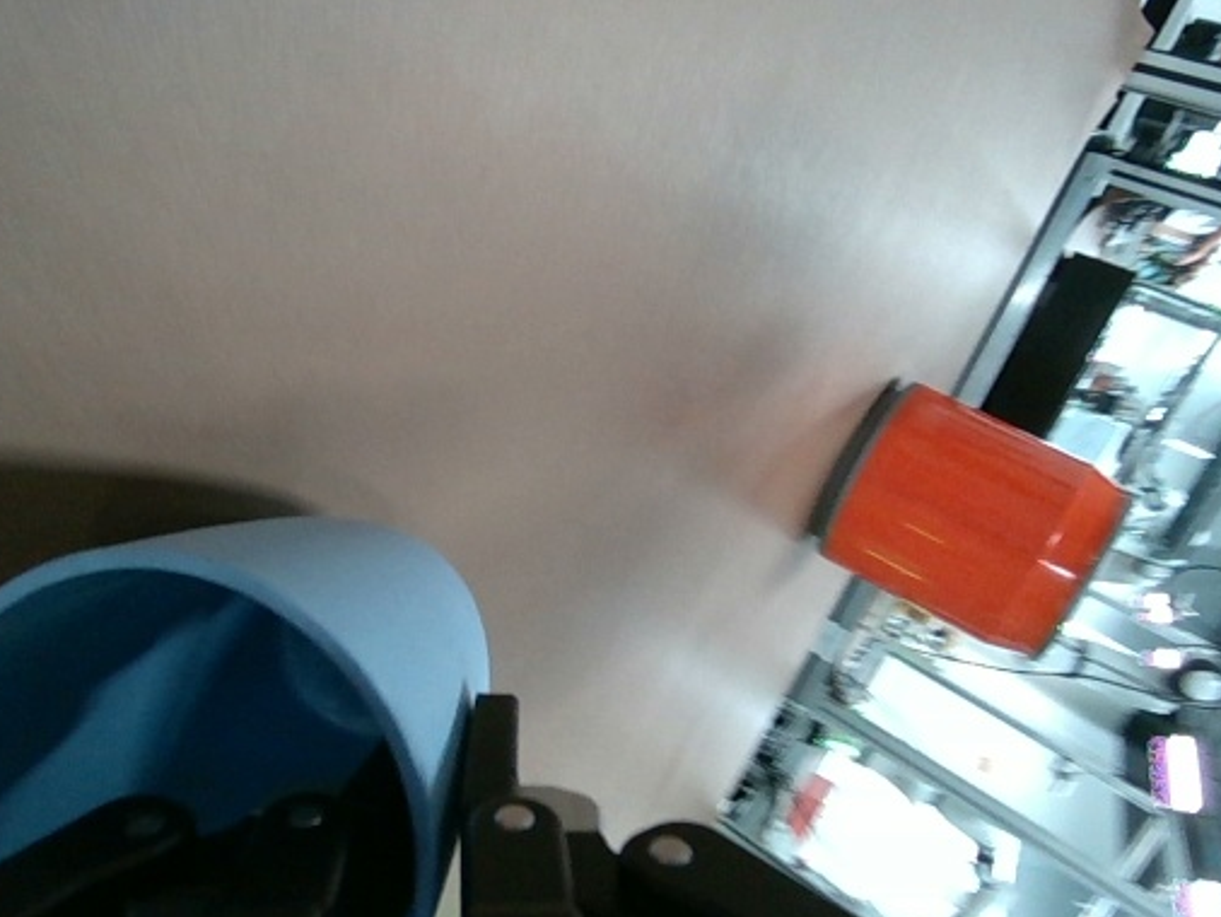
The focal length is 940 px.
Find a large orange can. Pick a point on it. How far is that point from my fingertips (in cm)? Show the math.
Where the fingertips would meet: pixel (453, 783), depth ~ 16.4 cm
Large orange can: pixel (947, 505), depth ~ 73.5 cm
Ahead = object depth - fingertip depth = 73.5 - 16.4 = 57.1 cm
Right of the fingertips ~ 35.4 cm
Down from the fingertips ~ -0.3 cm
Distance = sqrt(ahead**2 + right**2 + down**2) = sqrt(57.1**2 + 35.4**2 + (-0.3)**2) = 67.2 cm
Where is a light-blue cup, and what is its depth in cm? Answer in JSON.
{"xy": [223, 672], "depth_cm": 19.8}
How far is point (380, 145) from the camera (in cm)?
17.9
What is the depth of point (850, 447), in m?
0.775
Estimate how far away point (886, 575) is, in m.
0.784
